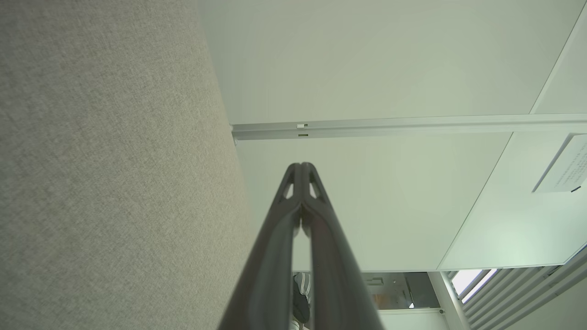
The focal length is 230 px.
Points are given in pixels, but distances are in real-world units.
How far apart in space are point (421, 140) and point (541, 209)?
62.4 centimetres

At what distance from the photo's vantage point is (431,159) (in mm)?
721

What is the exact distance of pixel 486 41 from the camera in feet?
1.652

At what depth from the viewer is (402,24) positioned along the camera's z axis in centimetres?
50.4

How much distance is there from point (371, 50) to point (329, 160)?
1.201ft

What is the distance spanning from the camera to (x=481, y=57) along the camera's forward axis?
1.728 ft

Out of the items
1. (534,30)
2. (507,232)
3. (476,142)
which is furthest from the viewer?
(507,232)

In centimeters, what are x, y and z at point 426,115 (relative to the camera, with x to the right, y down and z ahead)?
(38.2, -12.2, 63.5)

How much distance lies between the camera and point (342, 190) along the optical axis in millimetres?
838

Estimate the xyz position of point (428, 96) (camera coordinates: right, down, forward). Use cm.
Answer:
(36.7, -17.0, 60.1)

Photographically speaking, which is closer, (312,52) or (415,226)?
(312,52)

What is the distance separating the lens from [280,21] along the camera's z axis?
53.3 cm

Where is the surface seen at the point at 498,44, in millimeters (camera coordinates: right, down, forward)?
(489, -271, 506)

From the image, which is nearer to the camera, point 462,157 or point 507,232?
point 462,157

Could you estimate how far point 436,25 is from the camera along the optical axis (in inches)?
19.58

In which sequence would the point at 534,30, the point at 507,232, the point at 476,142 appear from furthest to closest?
the point at 507,232, the point at 476,142, the point at 534,30

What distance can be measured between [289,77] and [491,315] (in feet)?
8.379

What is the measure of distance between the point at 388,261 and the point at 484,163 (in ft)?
2.039

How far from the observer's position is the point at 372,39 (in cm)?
53.2

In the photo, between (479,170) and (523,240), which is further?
(523,240)

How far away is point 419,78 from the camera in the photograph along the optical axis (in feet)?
1.889

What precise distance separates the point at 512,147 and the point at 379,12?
23.47 inches

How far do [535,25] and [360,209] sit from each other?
2.354ft
